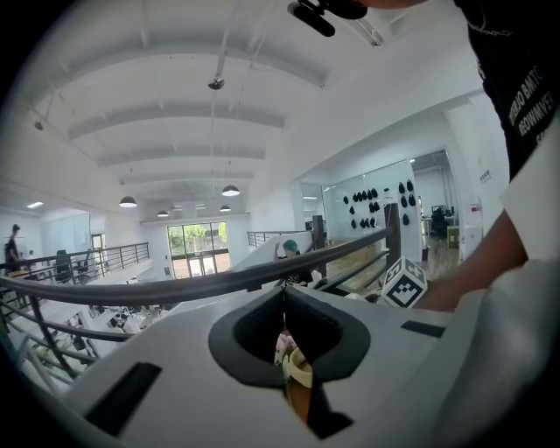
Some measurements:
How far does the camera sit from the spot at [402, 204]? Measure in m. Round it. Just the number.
2.4

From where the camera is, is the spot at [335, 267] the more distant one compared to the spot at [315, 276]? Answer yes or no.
Yes.

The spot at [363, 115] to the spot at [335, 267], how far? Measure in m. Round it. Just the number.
2.9

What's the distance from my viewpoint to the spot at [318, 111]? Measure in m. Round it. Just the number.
2.0

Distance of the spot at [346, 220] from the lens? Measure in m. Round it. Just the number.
3.8

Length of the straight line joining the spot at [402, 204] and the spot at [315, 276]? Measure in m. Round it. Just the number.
2.6

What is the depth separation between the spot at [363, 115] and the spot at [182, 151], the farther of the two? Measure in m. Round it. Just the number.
1.6

